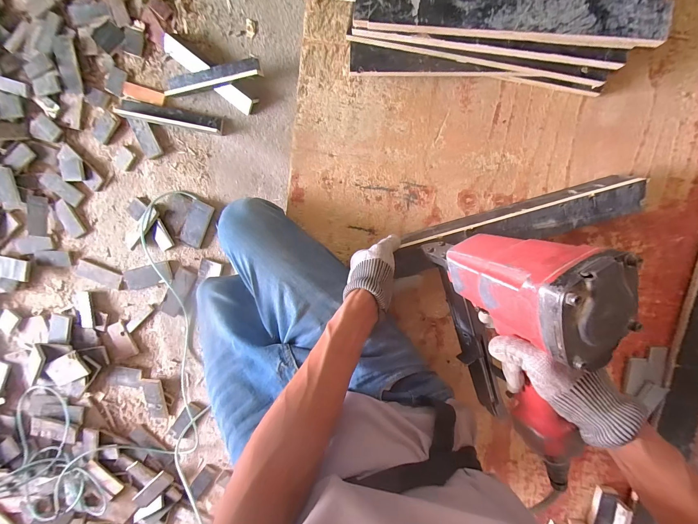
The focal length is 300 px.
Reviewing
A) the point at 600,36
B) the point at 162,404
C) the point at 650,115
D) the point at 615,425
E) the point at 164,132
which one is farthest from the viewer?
the point at 162,404

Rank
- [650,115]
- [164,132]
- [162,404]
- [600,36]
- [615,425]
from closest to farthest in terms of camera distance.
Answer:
1. [615,425]
2. [600,36]
3. [650,115]
4. [164,132]
5. [162,404]

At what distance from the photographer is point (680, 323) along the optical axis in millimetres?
500

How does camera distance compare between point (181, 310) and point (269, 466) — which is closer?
point (269, 466)

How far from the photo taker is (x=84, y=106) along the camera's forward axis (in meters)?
1.177

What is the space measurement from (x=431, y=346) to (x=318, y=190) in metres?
0.343

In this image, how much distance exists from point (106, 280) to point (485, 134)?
1503mm

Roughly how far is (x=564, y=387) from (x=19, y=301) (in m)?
1.961

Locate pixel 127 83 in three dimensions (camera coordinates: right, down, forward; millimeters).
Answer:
(-879, -708, 1170)

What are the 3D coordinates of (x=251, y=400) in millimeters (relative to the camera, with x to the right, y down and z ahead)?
(-151, 215, 459)

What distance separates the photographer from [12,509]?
4.746 feet

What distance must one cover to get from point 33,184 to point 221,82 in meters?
0.919

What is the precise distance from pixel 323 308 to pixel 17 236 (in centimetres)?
168.9

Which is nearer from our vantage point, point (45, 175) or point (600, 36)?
point (600, 36)

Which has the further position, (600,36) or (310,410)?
(600,36)

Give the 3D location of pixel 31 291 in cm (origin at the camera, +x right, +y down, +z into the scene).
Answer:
(-137.2, 12.6, 127.6)

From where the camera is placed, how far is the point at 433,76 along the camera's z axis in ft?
1.551

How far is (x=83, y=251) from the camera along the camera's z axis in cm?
126.4

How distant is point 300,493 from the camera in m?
0.286

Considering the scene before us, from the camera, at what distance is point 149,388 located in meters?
1.271

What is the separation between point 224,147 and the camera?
116.8 centimetres

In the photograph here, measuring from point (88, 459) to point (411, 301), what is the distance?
68.53 inches

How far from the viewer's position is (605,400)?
9.98 inches
